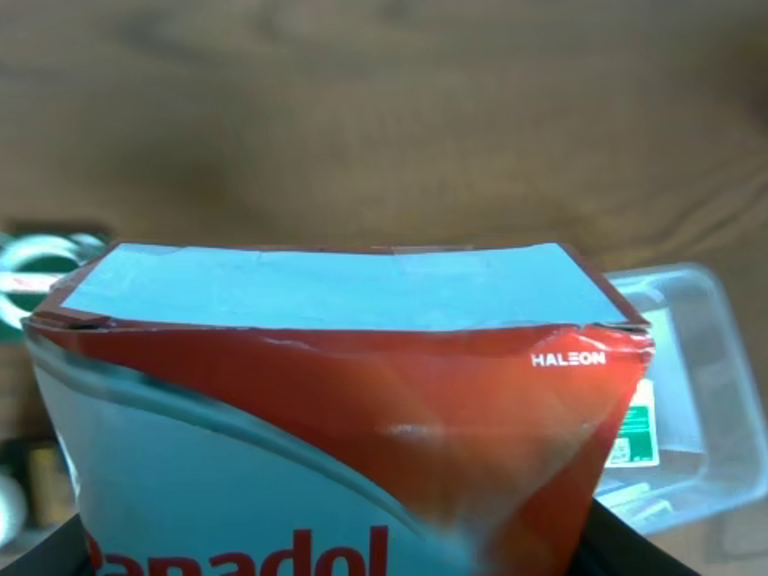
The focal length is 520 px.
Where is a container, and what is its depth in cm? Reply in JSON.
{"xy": [712, 474], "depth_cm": 38.7}
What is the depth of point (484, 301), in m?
0.06
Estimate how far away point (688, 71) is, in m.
0.47
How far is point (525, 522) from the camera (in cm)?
6.0
